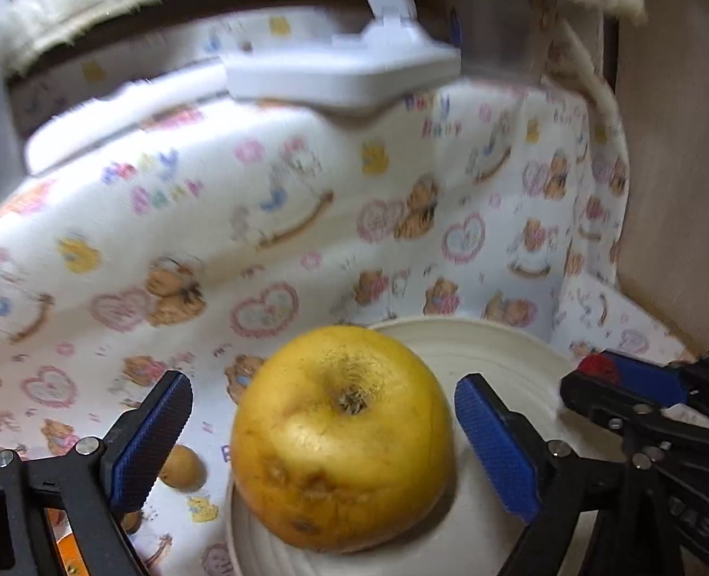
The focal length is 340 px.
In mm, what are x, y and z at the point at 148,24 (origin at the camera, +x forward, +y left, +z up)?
(139, 128, 171)

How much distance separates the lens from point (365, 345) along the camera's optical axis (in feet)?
0.400

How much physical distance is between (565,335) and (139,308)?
305 millimetres

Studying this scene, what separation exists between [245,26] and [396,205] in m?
0.158

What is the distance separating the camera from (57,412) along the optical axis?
0.422 ft

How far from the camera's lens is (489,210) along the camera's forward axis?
0.209m

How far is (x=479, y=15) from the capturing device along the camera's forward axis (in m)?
0.164

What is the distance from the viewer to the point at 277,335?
0.585 ft

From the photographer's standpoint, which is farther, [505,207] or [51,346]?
[505,207]

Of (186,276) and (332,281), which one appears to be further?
(332,281)

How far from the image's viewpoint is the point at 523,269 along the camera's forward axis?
228 mm

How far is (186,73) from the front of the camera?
0.441 feet

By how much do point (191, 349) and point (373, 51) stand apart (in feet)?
0.555

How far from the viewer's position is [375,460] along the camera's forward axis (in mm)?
89

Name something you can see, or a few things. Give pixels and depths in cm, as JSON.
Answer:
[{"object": "small brown fruit", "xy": [181, 467], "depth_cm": 13.5}, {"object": "cream plate", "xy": [517, 359], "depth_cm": 18.3}, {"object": "big yellow fruit", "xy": [342, 439], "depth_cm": 9.1}]

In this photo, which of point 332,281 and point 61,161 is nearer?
point 61,161

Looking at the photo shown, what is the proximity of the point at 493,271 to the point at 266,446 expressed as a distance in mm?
192

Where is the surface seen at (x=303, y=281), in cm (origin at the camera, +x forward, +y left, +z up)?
(16.8, 2.5, 0.3)
